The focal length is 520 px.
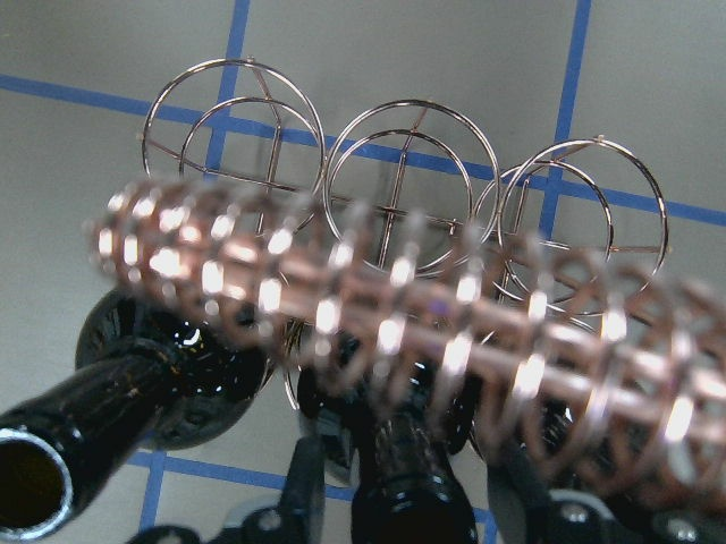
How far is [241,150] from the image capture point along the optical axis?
1.177ft

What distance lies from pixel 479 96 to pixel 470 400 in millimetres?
235

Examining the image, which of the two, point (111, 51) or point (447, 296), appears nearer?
point (447, 296)

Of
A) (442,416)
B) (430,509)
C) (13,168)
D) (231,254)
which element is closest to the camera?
(430,509)

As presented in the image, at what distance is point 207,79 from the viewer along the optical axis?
1.176 feet

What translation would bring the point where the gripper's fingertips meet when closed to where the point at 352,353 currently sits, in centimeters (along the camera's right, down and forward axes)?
(-1.8, -2.7, 4.7)

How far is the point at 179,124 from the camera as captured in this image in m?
0.358

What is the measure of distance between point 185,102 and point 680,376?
0.339 metres

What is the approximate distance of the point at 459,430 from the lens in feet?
0.661

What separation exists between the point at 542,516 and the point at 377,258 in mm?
257

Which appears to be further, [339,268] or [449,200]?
[449,200]

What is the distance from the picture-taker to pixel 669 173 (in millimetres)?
368

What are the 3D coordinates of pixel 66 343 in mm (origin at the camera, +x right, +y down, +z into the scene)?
(-208, 52, 359)

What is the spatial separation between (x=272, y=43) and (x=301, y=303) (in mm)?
282

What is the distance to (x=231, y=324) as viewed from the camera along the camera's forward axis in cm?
17.4

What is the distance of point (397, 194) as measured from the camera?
35.9cm

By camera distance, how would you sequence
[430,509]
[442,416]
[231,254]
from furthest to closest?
[442,416] > [231,254] > [430,509]

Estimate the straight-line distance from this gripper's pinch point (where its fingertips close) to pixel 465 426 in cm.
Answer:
5.4

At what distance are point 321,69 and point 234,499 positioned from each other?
303 millimetres

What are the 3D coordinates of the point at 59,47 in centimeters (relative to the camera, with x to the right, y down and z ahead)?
(-21.1, -15.1, 35.5)

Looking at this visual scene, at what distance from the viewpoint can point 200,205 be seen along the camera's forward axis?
14.9 centimetres

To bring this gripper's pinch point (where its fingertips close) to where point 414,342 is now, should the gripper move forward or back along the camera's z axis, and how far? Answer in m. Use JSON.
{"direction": "back", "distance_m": 0.034}

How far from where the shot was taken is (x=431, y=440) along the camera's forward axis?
15.0 centimetres

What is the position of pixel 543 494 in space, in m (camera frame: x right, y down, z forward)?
(0.040, 0.052, 0.120)

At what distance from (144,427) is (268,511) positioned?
0.175 ft

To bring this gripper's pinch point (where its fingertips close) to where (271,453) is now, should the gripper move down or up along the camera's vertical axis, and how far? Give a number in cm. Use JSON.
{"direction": "down", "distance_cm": 6.8}

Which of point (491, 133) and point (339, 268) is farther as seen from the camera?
point (491, 133)
